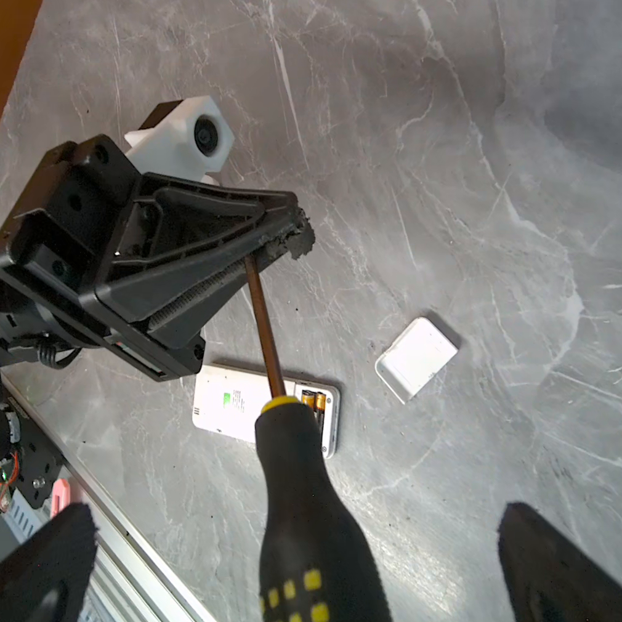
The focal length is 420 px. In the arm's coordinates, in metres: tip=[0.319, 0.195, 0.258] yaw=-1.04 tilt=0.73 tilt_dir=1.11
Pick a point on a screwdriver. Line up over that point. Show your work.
Screwdriver: pixel (322, 598)
Spot straight below the gripper: (289, 525)
Error right in the picture ≈ 0.011 m
Error up in the picture ≈ -0.009 m
Picture right, in the arm's axes = (cos(yaw), sin(yaw)) = (cos(-1.04), sin(-1.04)) = (0.506, -0.862)
Picture up, in the arm's axes = (-sin(yaw), cos(yaw)) = (0.862, 0.506)
Move = error right × picture right + error up × picture up = 0.011 × (0.506, -0.862) + (-0.009) × (0.862, 0.506) = (-0.002, -0.014) m
Target = tip + move = (0.319, 0.195) + (-0.002, -0.014) = (0.317, 0.181) m
Distance to move = √((-0.002)² + (-0.014)²) = 0.014 m
Lined up already (within 0.02 m)? 0.014 < 0.02, so yes
